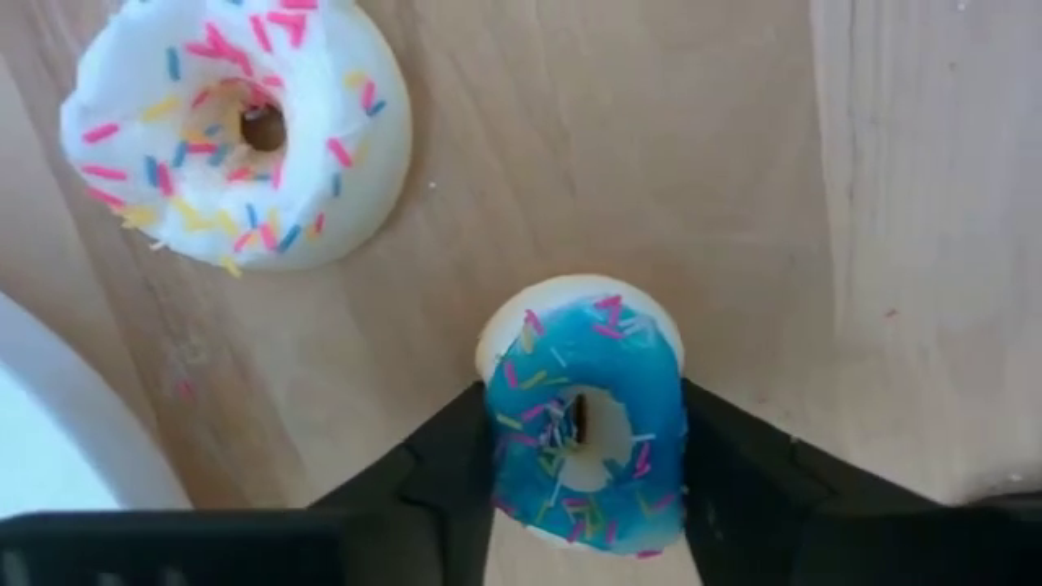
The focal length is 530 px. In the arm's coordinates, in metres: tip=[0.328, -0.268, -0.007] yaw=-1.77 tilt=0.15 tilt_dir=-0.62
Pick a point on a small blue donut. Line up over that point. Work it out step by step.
Small blue donut: pixel (582, 427)
Going straight down, the gripper lands at: (573, 389)
Offset right in the picture ≈ -0.001 m
Offset up in the picture ≈ 0.000 m
Picture right, in the arm's axes = (cos(yaw), sin(yaw)) = (cos(-1.77), sin(-1.77)) = (-0.198, -0.980)
Picture up, in the arm's axes = (-sin(yaw), cos(yaw)) = (0.980, -0.198)
Move = offset right · picture right + offset up · picture up = -0.001 · (-0.198, -0.980) + 0.000 · (0.980, -0.198) = (0.000, 0.001) m
Goal = tip + move = (0.328, -0.268) + (0.000, 0.001) = (0.328, -0.267) m
Length of the move = √(0.000² + 0.001²) = 0.001 m
Lined up already (within 0.02 m)? 0.001 < 0.02, so yes
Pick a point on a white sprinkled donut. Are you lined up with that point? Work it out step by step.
White sprinkled donut: pixel (236, 132)
Going straight down, the gripper lands at: (573, 389)
Offset right in the picture ≈ -0.058 m
Offset up in the picture ≈ 0.051 m
Picture right, in the arm's axes = (cos(yaw), sin(yaw)) = (cos(-1.77), sin(-1.77)) = (-0.198, -0.980)
Picture up, in the arm's axes = (-sin(yaw), cos(yaw)) = (0.980, -0.198)
Move = offset right · picture right + offset up · picture up = -0.058 · (-0.198, -0.980) + 0.051 · (0.980, -0.198) = (0.061, 0.047) m
Goal = tip + move = (0.328, -0.268) + (0.061, 0.047) = (0.389, -0.221) m
Length of the move = √(0.061² + 0.047²) = 0.077 m
Lined up (within 0.02 m)? 0.077 ≥ 0.02, so no
